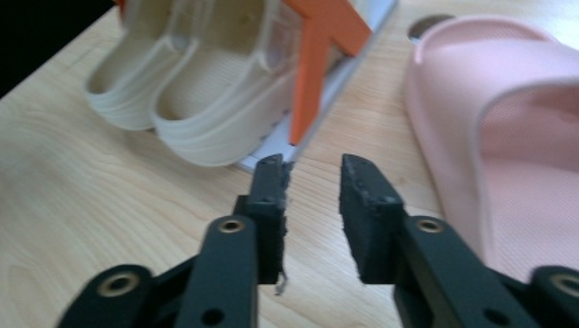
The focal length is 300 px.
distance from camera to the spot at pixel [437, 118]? That's 7.3 in.
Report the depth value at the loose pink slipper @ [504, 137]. It's about 7.6 in away.
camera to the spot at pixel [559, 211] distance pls Its depth is about 6.6 in.
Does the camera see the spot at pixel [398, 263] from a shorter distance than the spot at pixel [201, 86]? Yep.
